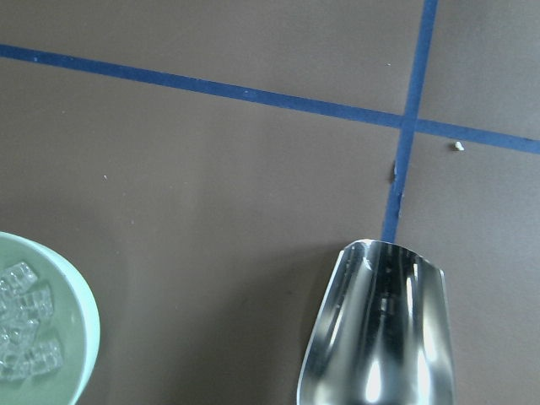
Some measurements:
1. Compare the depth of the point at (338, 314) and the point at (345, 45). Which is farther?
point at (345, 45)
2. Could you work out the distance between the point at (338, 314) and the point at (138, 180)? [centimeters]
17.2
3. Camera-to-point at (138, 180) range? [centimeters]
29.1
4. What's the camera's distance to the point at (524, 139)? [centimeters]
28.7
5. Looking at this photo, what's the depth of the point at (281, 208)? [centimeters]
28.7
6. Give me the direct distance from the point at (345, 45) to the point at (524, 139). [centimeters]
15.0
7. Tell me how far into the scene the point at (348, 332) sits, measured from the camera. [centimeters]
25.2
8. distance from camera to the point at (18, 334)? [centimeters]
27.5
